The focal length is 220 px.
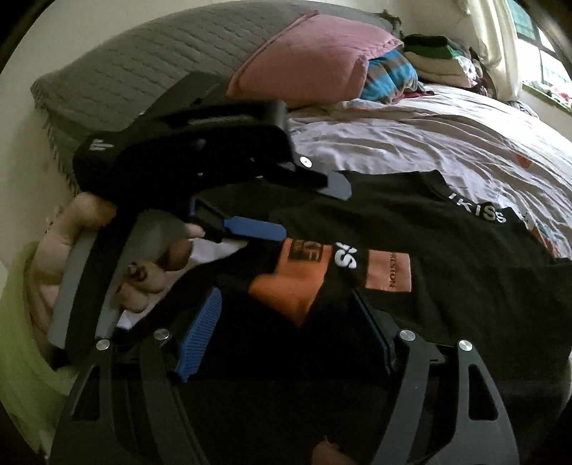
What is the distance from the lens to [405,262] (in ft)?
0.594

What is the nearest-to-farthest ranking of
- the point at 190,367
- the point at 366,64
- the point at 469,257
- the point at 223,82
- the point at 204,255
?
the point at 190,367 → the point at 223,82 → the point at 469,257 → the point at 204,255 → the point at 366,64

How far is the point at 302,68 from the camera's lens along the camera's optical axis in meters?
0.508

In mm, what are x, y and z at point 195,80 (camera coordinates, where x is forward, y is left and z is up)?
(117, 62, 108)

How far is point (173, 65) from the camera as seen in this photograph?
0.489 m

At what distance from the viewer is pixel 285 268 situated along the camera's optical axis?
7.65 inches

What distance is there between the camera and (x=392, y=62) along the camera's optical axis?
51.0 centimetres

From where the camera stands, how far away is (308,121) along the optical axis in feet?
1.743

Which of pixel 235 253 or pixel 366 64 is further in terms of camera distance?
pixel 366 64

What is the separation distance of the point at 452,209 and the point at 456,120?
1.194ft

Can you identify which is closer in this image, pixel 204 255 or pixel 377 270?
pixel 377 270

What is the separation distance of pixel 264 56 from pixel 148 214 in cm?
75.5

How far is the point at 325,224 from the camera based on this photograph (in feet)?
0.790

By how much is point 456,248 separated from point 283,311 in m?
0.182

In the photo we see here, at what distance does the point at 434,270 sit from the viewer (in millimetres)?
164

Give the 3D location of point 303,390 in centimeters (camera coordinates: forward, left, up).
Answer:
(11.9, -1.3, -10.4)

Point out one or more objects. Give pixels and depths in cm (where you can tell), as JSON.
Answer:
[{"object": "pink pillow", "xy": [315, 61], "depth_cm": 48.1}, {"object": "grey headboard", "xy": [143, 61]}]

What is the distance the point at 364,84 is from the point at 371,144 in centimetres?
28.8
